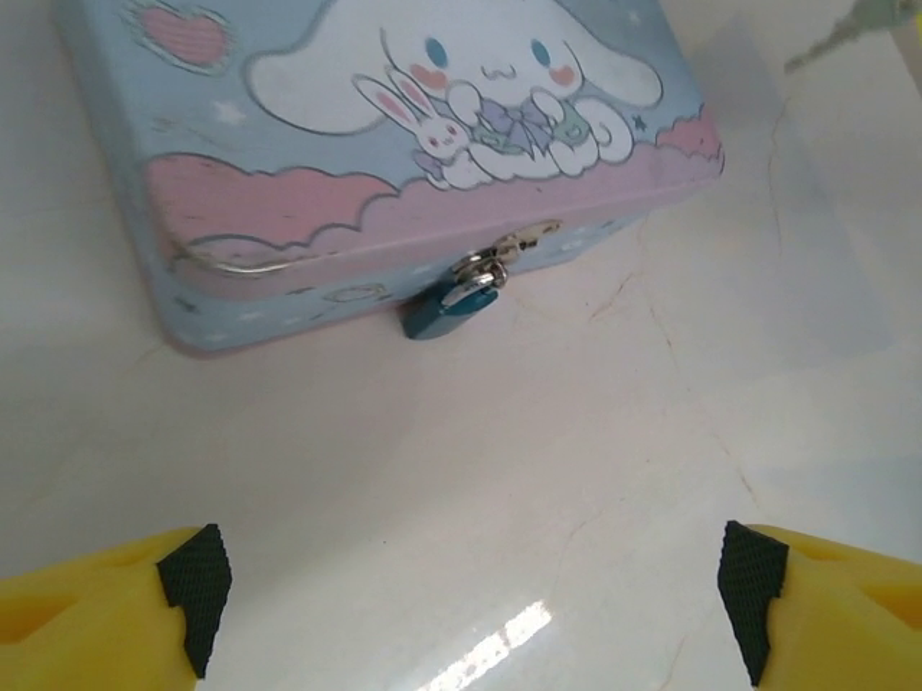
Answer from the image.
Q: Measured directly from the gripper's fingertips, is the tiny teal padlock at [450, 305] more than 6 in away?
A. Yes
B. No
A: B.
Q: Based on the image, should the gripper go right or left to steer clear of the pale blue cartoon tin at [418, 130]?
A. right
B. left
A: A.
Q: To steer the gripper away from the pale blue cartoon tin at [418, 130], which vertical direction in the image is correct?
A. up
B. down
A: B.
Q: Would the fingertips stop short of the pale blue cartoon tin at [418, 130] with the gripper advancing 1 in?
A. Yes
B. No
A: A.
